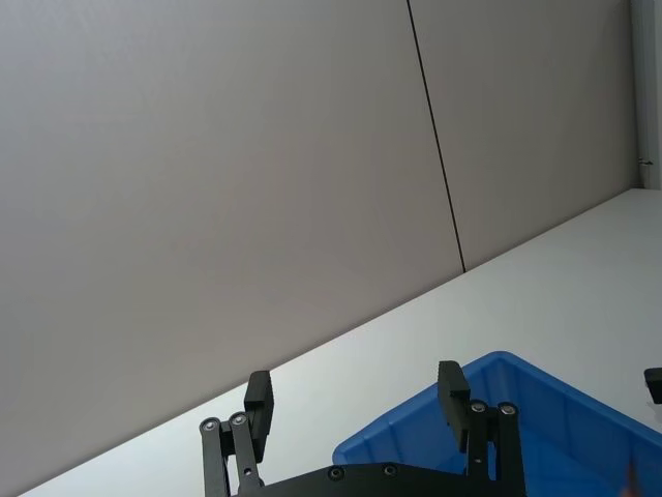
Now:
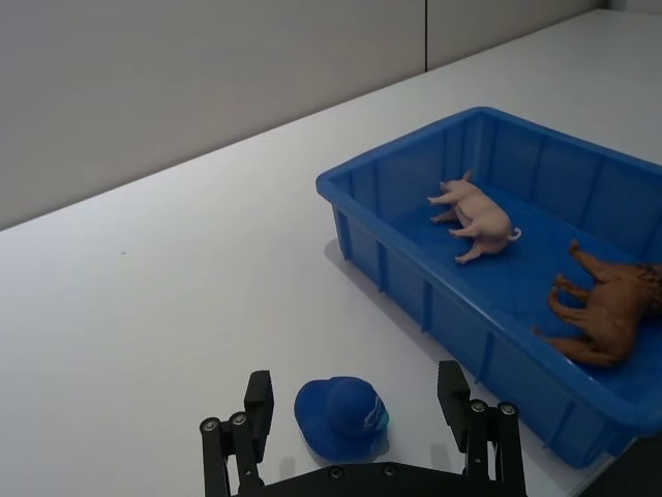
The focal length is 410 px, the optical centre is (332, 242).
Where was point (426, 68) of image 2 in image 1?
[464, 268]
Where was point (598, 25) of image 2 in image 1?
[636, 205]
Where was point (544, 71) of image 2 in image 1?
[583, 266]
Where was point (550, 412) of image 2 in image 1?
out of view
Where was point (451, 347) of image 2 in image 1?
out of view
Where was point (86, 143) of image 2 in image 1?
[152, 379]
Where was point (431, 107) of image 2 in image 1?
[469, 315]
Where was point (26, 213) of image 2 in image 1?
[96, 447]
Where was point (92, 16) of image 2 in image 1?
[165, 280]
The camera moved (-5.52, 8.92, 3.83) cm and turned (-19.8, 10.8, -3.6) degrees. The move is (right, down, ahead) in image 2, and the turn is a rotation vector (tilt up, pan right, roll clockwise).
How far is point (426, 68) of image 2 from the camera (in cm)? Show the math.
Match in image 1: (464, 268)
Lens distortion: small
Without the rotation = (464, 268) rotated by (19.8, -10.8, 3.6) degrees = (388, 131)
Shift in y = 131 - 68 = 63 px
Pixels from centre = 131 - 242 = -111 px
Depth = (focal length * move down - pixels from centre * move ahead) / shift = (410 * 8.92 - (-111) * 3.83) / 63 = (3657.2 - (-425.13)) / 63 = 4082.33 / 63 = 64.8 cm
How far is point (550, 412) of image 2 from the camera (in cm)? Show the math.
Match in image 1: out of view, so can't triangulate
Estimated depth ~ 19.2 cm
